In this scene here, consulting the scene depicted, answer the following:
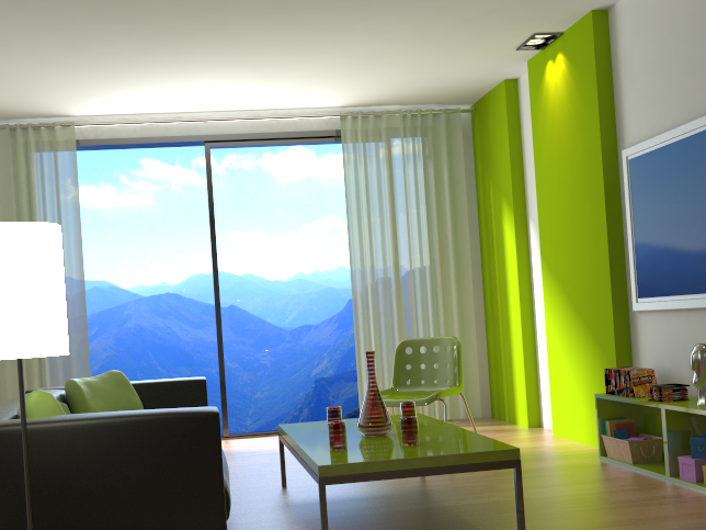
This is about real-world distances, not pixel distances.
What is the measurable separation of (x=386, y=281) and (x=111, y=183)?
6966 mm

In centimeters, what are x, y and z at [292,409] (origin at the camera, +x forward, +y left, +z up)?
(1405, 89, -211)

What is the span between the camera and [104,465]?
315cm

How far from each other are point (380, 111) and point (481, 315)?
1898 millimetres

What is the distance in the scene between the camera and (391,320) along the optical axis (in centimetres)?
799

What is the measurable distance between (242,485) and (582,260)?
2538 millimetres

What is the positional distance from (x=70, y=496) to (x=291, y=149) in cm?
1142

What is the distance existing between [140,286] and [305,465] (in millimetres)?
10067

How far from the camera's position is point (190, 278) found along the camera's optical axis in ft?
45.8

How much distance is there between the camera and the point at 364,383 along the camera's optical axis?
25.9ft

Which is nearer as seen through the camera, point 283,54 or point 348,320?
point 283,54

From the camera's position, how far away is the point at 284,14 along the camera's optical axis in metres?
5.54

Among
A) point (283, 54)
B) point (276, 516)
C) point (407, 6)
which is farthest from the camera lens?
point (283, 54)

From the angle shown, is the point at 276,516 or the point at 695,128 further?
the point at 695,128

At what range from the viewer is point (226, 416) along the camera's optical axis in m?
7.84

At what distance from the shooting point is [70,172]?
761 cm

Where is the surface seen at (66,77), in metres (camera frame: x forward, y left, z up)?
(6.49, 1.91, 1.25)

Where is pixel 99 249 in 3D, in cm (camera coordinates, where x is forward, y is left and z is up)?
(1362, 358, 22)

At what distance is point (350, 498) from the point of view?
4847 millimetres

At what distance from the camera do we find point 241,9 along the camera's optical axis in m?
5.39

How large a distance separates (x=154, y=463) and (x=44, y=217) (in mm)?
4840

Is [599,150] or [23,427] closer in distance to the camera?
[23,427]

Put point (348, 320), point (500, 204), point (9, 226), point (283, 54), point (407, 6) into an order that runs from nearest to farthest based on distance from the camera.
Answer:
point (9, 226)
point (407, 6)
point (283, 54)
point (500, 204)
point (348, 320)
